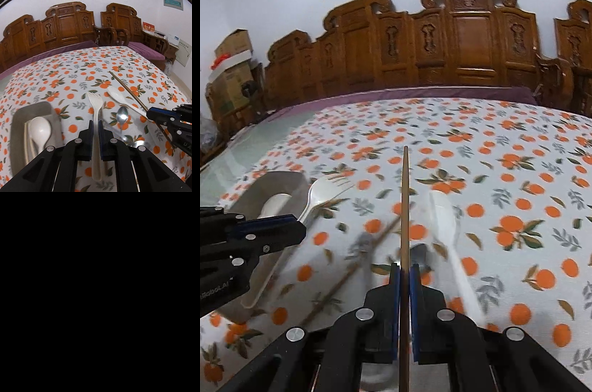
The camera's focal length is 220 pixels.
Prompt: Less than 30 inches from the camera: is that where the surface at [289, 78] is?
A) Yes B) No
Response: B

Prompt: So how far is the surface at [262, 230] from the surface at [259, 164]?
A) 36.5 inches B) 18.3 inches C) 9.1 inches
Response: B

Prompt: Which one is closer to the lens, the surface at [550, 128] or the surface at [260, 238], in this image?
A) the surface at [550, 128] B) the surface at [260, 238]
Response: B

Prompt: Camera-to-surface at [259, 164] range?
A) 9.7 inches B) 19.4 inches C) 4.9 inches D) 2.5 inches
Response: B

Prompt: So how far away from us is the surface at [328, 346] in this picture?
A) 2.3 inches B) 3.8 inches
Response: A

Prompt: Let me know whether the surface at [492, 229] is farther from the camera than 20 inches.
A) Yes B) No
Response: B

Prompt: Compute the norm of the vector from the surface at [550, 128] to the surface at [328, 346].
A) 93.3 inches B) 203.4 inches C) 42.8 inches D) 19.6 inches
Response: D

